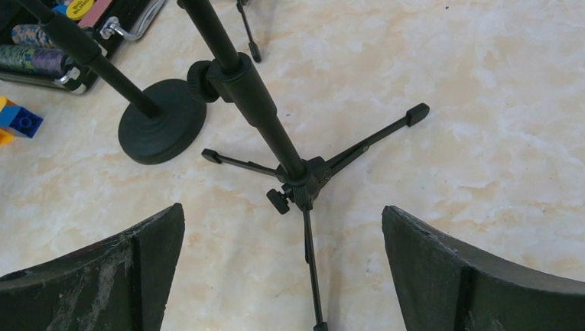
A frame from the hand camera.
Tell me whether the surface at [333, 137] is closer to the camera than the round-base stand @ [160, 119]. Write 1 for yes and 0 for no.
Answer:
1
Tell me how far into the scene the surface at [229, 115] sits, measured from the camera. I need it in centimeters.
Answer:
Looking through the camera, the surface at [229, 115] is about 36.2 centimeters away.
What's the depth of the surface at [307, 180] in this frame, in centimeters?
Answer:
The distance between the lens and the surface at [307, 180] is 24.7 centimeters.
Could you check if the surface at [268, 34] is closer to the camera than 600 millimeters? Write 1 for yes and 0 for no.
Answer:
1
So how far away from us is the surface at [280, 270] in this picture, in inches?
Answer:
The distance from the camera to the surface at [280, 270] is 10.6 inches.
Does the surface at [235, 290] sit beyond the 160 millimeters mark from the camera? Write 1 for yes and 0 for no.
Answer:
1
